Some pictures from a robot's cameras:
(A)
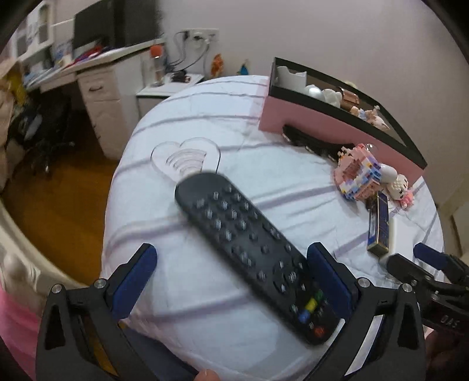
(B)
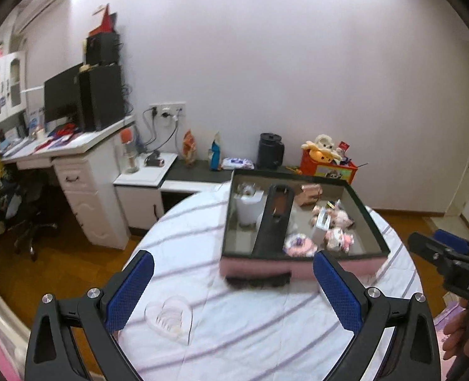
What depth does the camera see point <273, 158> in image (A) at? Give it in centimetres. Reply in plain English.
In camera coordinates, point <273, 158> in image (A) has a depth of 17.0 cm.
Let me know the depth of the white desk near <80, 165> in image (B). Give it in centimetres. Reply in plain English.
The white desk near <80, 165> in image (B) has a depth from the camera of 69.8 cm.
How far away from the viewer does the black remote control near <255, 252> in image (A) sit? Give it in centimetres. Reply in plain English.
The black remote control near <255, 252> in image (A) has a depth from the camera of 10.0 cm.
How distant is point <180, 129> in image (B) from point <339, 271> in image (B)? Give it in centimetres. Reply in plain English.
Straight-line distance, point <339, 271> in image (B) to point <180, 129> in image (B): 122.5 cm.
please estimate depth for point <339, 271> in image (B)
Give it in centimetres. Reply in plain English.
The depth of point <339, 271> in image (B) is 7.9 cm.
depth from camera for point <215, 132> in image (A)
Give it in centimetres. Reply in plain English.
The distance from the camera to point <215, 132> in image (A) is 18.3 cm.
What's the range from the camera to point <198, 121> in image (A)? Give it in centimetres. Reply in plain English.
Point <198, 121> in image (A) appears at a camera distance of 19.1 cm.
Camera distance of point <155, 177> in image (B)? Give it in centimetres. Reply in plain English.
The distance between the lens and point <155, 177> in image (B) is 98.7 cm.
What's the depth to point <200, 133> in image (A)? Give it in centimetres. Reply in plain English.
Point <200, 133> in image (A) is at a depth of 17.8 cm.
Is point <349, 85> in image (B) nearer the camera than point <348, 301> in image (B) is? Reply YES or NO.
NO
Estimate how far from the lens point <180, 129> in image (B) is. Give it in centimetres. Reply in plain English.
In camera coordinates, point <180, 129> in image (B) has a depth of 115.5 cm.
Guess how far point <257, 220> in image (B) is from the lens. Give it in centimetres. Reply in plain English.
The camera's distance to point <257, 220> in image (B) comes out to 32.9 cm.
